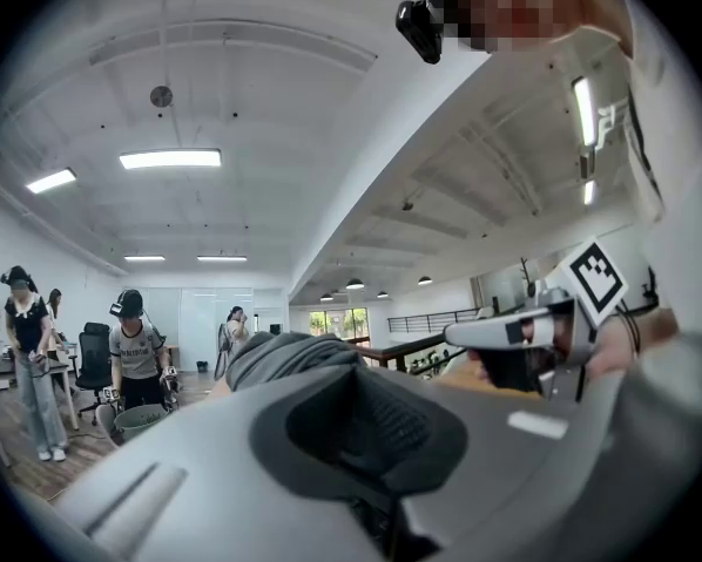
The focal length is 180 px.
Tell me how far into the scene the surface at x=492, y=309 sits, measured from the camera. Answer in centimeters. Reply in plain English.
Depth: 479 centimetres.
What is the direct line distance between the garment near x=284, y=351 and the surface at x=480, y=293? Answer in centimeters. Reply in plain English. If it isn't there, say 'absent'.
Just about 802 centimetres.
